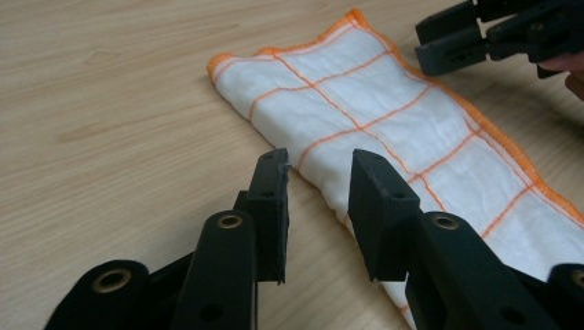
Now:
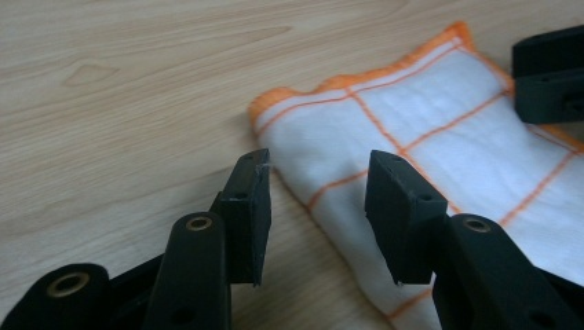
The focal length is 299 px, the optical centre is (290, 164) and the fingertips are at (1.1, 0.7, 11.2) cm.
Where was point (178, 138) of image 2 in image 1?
[163, 90]
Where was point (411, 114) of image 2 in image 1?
[317, 67]
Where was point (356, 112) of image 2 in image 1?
[278, 66]
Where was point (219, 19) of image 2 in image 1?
[187, 22]
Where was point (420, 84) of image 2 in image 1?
[326, 51]
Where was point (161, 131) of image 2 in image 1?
[152, 86]
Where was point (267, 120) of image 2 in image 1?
[219, 71]
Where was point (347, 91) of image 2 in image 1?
[274, 56]
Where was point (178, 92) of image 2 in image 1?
[161, 65]
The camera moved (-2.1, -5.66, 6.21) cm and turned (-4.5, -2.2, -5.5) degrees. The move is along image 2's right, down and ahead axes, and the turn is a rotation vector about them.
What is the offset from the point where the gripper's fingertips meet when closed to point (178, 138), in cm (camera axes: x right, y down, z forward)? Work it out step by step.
In image 1: (163, 90)
Lens distortion: small
With the camera's turn undone = (163, 90) rotated by (4.5, 2.2, 5.5) degrees = (182, 54)
Disparity in y = 54 - 138 = -84 px
Pixels from centre = 54 - 164 = -110 px
Depth = (focal length * move down - pixels from centre * move ahead) / disparity = (299 * (-5.66) - (-110) * 6.21) / (-84) = (-1692.34 - (-683.1)) / (-84) = -1009.24 / (-84) = 12.0 cm
Right of the camera = (x - centre x) * depth / focal length = (178 - 290) * 12.0 / 299 = -4.5 cm
Down from the camera = (y - centre y) * depth / focal length = (138 - 164) * 12.0 / 299 = -1.0 cm
From the fingertips = (right, down, depth) - fingertips = (-4.5, -1.0, 12.0) - (1.1, 0.7, 11.2) = (-5.6, -1.7, 0.8) cm
Is that point where the fingertips would close? no
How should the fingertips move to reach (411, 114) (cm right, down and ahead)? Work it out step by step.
In image 1: (317, 67)
Lens distortion: small
With the camera's turn undone = (317, 67) rotated by (4.5, 2.2, 5.5) degrees = (340, 44)
Disparity in x = 340 - 411 = -71 px
Pixels from centre = 340 - 290 = 50 px
Depth = (focal length * move right - pixels from centre * move ahead) / disparity = (299 * (-2.1) - 50 * 6.21) / (-71) = (-627.9 - 310.5) / (-71) = -938.4 / (-71) = 13.2 cm
Right of the camera = (x - centre x) * depth / focal length = (411 - 290) * 13.2 / 299 = 5.3 cm
Down from the camera = (y - centre y) * depth / focal length = (114 - 164) * 13.2 / 299 = -2.2 cm
From the fingertips = (right, down, depth) - fingertips = (5.3, -2.2, 13.2) - (1.1, 0.7, 11.2) = (4.2, -2.9, 2.0) cm
Is that point where the fingertips would close? no
